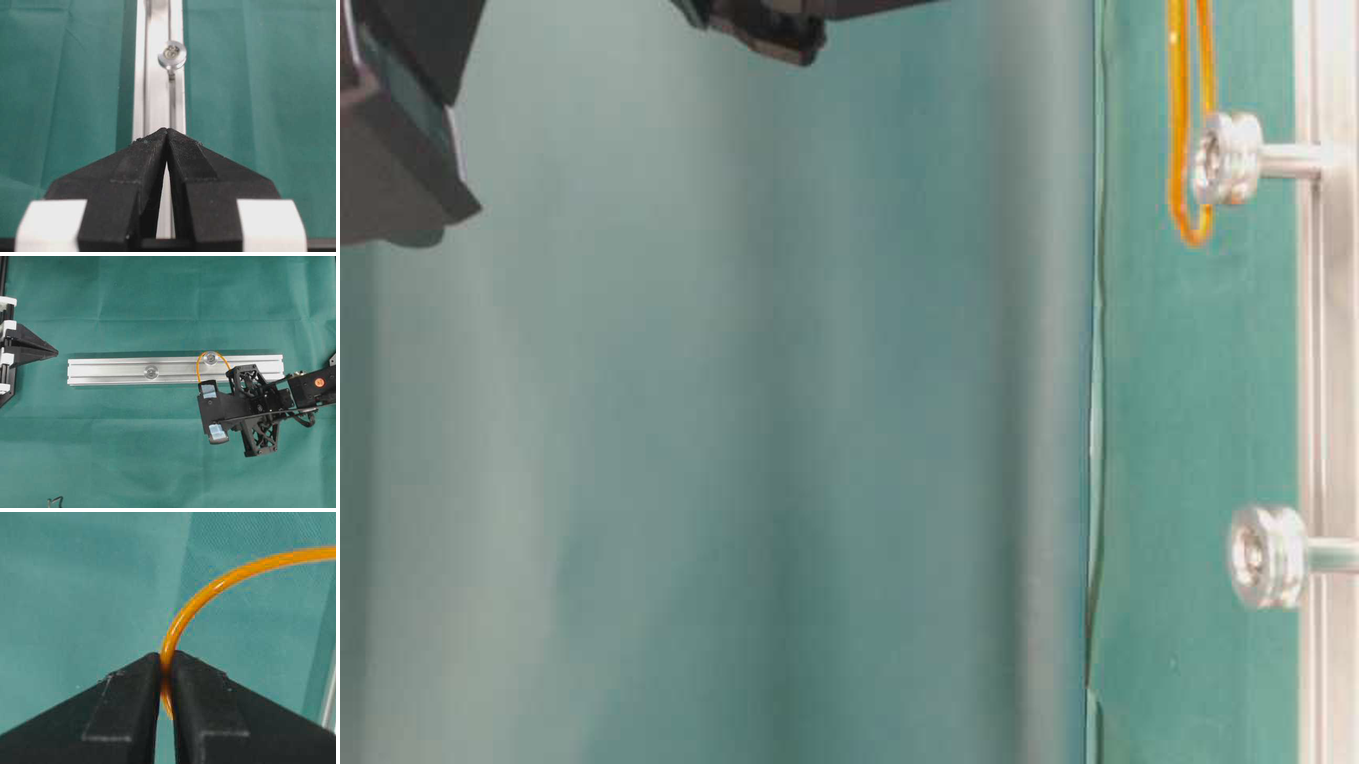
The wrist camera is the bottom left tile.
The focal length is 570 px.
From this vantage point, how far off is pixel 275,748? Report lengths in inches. 3.3
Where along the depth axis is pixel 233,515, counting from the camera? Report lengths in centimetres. 29.3
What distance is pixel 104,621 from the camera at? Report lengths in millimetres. 305
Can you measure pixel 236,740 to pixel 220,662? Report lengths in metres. 0.224
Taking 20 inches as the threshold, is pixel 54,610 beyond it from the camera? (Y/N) N
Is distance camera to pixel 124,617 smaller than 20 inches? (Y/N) Y
